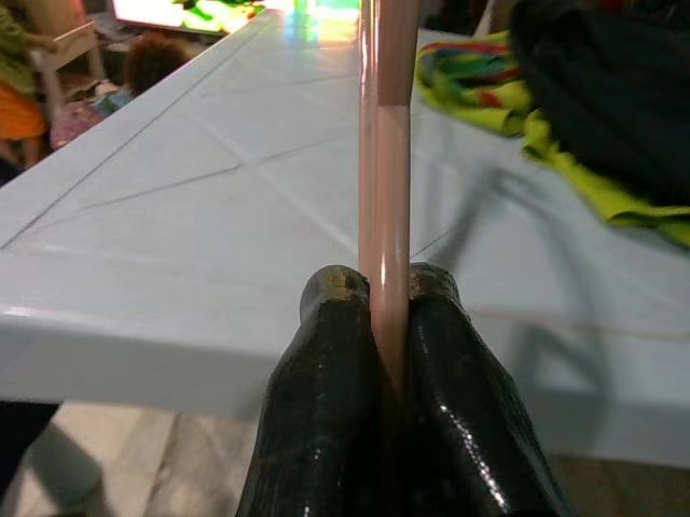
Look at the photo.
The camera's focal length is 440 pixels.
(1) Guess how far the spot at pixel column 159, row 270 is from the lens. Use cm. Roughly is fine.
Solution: 16 centimetres, roughly.
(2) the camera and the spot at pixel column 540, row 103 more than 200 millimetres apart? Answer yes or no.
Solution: Yes
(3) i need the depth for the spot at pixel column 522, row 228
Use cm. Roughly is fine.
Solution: About 22 centimetres from the camera.
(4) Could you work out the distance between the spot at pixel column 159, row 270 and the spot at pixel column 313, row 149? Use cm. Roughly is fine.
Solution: Around 14 centimetres, point to point.
